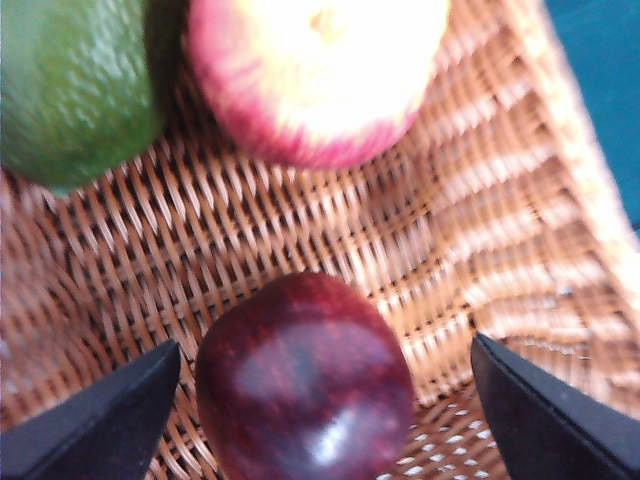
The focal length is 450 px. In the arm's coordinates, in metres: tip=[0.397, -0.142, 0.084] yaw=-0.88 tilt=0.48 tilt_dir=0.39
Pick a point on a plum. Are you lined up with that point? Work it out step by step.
Plum: pixel (306, 379)
Going straight down, the gripper lands at: (331, 349)
Gap right in the picture ~ -0.008 m
Gap up in the picture ~ -0.005 m
Picture right, in the arm's axes = (cos(yaw), sin(yaw)) = (cos(-0.88), sin(-0.88)) = (0.637, -0.771)
Picture up, in the arm's axes = (-sin(yaw), cos(yaw)) = (0.771, 0.637)
Move = gap right * picture right + gap up * picture up = -0.008 * (0.637, -0.771) + (-0.005) * (0.771, 0.637) = (-0.009, 0.003) m
New position = tip + move = (0.397, -0.142) + (-0.009, 0.003) = (0.388, -0.139) m
Length of the move = sqrt((-0.009)**2 + 0.003**2) = 0.009 m
Lined up (within 0.02 m)? 0.009 < 0.02, so yes
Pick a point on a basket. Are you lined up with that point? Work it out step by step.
Basket: pixel (500, 251)
Going straight down, the gripper lands at: (331, 349)
Gap right in the picture ~ 0.065 m
Gap up in the picture ~ 0.029 m
Picture right, in the arm's axes = (cos(yaw), sin(yaw)) = (cos(-0.88), sin(-0.88)) = (0.637, -0.771)
Picture up, in the arm's axes = (-sin(yaw), cos(yaw)) = (0.771, 0.637)
Move = gap right * picture right + gap up * picture up = 0.065 * (0.637, -0.771) + 0.029 * (0.771, 0.637) = (0.064, -0.032) m
New position = tip + move = (0.397, -0.142) + (0.064, -0.032) = (0.461, -0.174) m
Length of the move = sqrt(0.064**2 + (-0.032)**2) = 0.072 m
Lined up (within 0.02 m)? 0.072 >= 0.02, so no
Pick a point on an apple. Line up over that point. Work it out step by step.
Apple: pixel (316, 76)
Going straight down, the gripper lands at: (331, 349)
Gap right in the picture ~ -0.006 m
Gap up in the picture ~ 0.067 m
Picture right, in the arm's axes = (cos(yaw), sin(yaw)) = (cos(-0.88), sin(-0.88)) = (0.637, -0.771)
Picture up, in the arm's axes = (-sin(yaw), cos(yaw)) = (0.771, 0.637)
Move = gap right * picture right + gap up * picture up = -0.006 * (0.637, -0.771) + 0.067 * (0.771, 0.637) = (0.048, 0.047) m
New position = tip + move = (0.397, -0.142) + (0.048, 0.047) = (0.445, -0.095) m
Length of the move = sqrt(0.048**2 + 0.047**2) = 0.067 m
Already lined up (within 0.02 m)? 0.067 >= 0.02, so no
